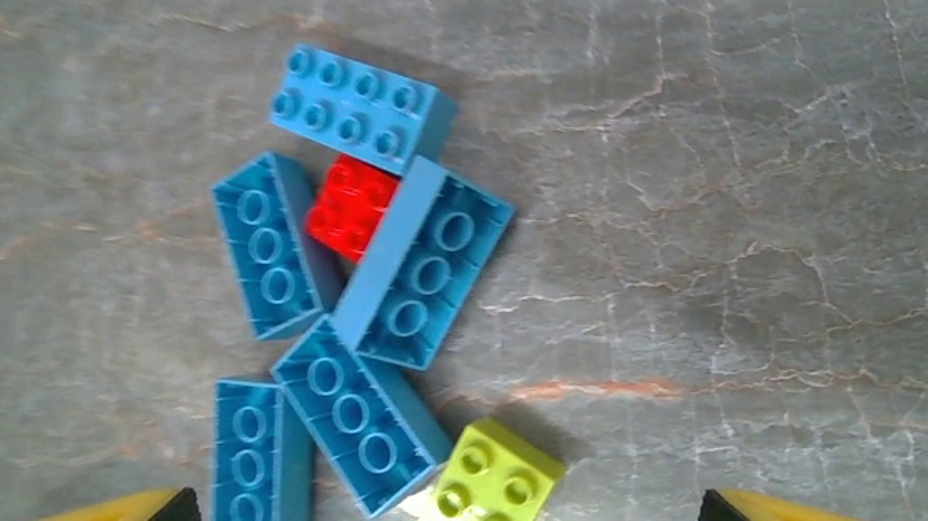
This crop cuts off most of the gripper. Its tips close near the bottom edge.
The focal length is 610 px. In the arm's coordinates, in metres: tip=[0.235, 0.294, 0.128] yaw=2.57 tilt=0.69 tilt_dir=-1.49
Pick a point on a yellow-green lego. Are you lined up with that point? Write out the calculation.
Yellow-green lego: at (495, 484)
Where the gripper would land if it went straight down: (602, 424)
Offset right in the image: about -0.028 m
Offset up in the image: about -0.017 m
Image right, in the arm's axes = (cos(yaw), sin(yaw)) = (cos(2.57), sin(2.57)) = (-0.841, 0.541)
Image up, in the arm's axes = (-sin(yaw), cos(yaw)) = (-0.541, -0.841)
Move = offset right * image right + offset up * image up = -0.028 * (-0.841, 0.541) + (-0.017) * (-0.541, -0.841) = (0.033, -0.001) m
Target = tip + move = (0.235, 0.294) + (0.033, -0.001) = (0.268, 0.293) m
Distance to move = sqrt(0.033^2 + (-0.001)^2) = 0.033 m
Lined up (within 0.02 m)? 0.033 >= 0.02, so no
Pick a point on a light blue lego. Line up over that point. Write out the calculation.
Light blue lego: at (374, 115)
Where the gripper would land if it went straight down: (602, 424)
Offset right in the image: about -0.071 m
Offset up in the image: about 0.105 m
Image right, in the arm's axes = (cos(yaw), sin(yaw)) = (cos(2.57), sin(2.57)) = (-0.841, 0.541)
Image up, in the arm's axes = (-sin(yaw), cos(yaw)) = (-0.541, -0.841)
Move = offset right * image right + offset up * image up = -0.071 * (-0.841, 0.541) + 0.105 * (-0.541, -0.841) = (0.003, -0.127) m
Target = tip + move = (0.235, 0.294) + (0.003, -0.127) = (0.238, 0.167) m
Distance to move = sqrt(0.003^2 + (-0.127)^2) = 0.127 m
Lined up already (within 0.02 m)? 0.127 >= 0.02, so no
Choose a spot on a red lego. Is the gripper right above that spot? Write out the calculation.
Red lego: at (354, 197)
Where the gripper would land if it went straight down: (602, 424)
Offset right in the image: about -0.079 m
Offset up in the image: about 0.076 m
Image right, in the arm's axes = (cos(yaw), sin(yaw)) = (cos(2.57), sin(2.57)) = (-0.841, 0.541)
Image up, in the arm's axes = (-sin(yaw), cos(yaw)) = (-0.541, -0.841)
Move = offset right * image right + offset up * image up = -0.079 * (-0.841, 0.541) + 0.076 * (-0.541, -0.841) = (0.025, -0.107) m
Target = tip + move = (0.235, 0.294) + (0.025, -0.107) = (0.260, 0.187) m
Distance to move = sqrt(0.025^2 + (-0.107)^2) = 0.110 m
Lined up (within 0.02 m)? 0.110 >= 0.02, so no
